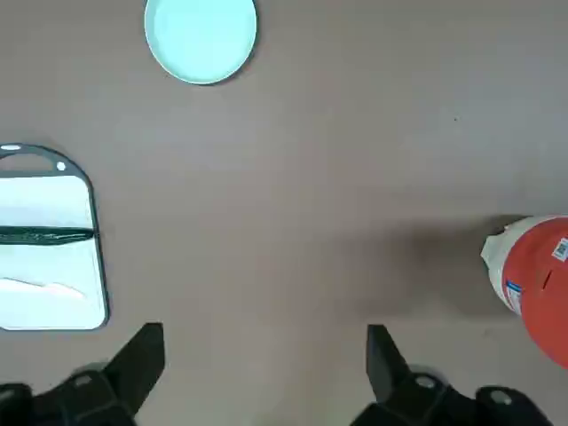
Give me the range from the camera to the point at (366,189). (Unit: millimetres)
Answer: 612 millimetres
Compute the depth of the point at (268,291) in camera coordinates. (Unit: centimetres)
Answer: 65.7 centimetres
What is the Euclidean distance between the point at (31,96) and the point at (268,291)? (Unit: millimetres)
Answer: 562 millimetres
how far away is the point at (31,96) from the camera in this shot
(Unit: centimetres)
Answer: 61.9 centimetres
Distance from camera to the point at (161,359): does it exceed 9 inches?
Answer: no
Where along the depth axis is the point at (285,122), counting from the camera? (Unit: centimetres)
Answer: 60.0 centimetres
